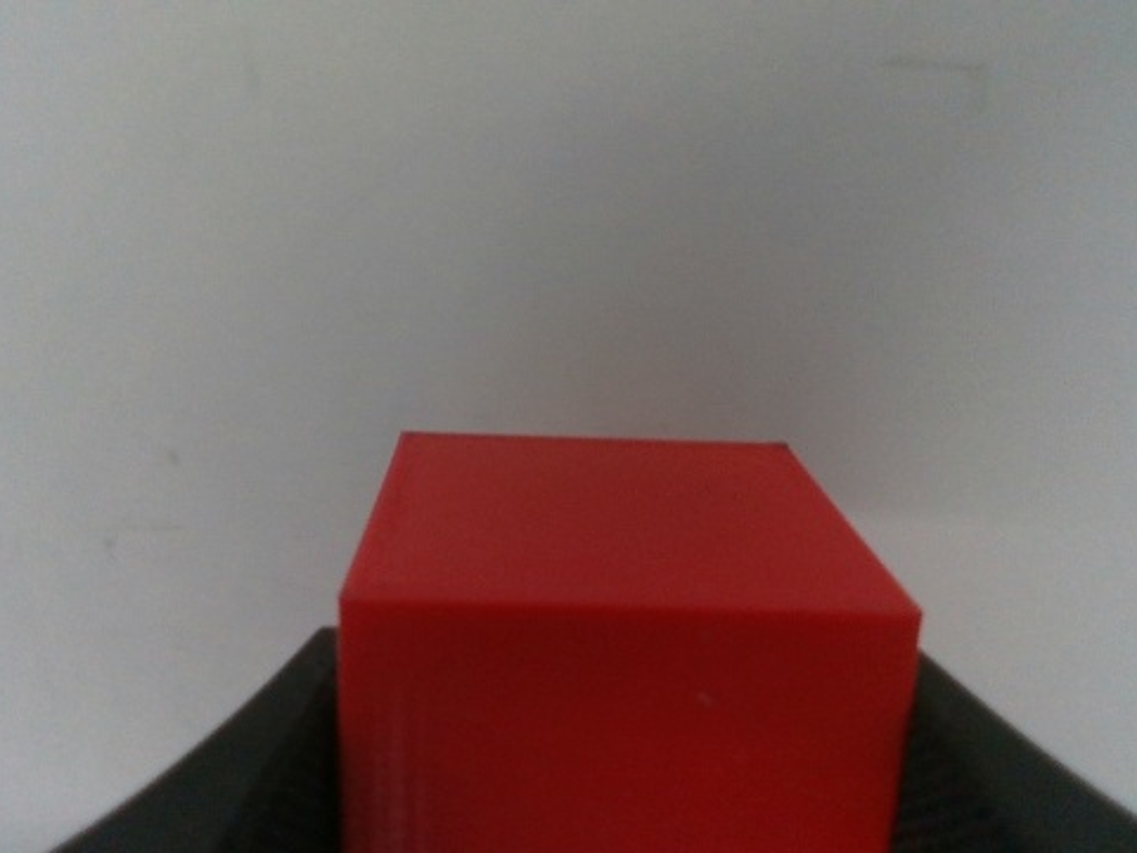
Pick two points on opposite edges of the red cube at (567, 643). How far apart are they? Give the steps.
Physical size ≈ 5.4 cm
Endpoints: (339, 643), (915, 643)
Apparent size = 915 - 339 = 576 px
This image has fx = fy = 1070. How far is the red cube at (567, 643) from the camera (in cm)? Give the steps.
Depth = focal length × physical size / apparent size = 1070 × 5.4 / 576 = 10.0 cm
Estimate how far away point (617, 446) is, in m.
0.167
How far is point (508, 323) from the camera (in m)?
0.176
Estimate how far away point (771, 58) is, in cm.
17.0
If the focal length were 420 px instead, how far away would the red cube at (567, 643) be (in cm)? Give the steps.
Depth = focal length × physical size / apparent size = 420 × 5.4 / 576 = 3.9 cm
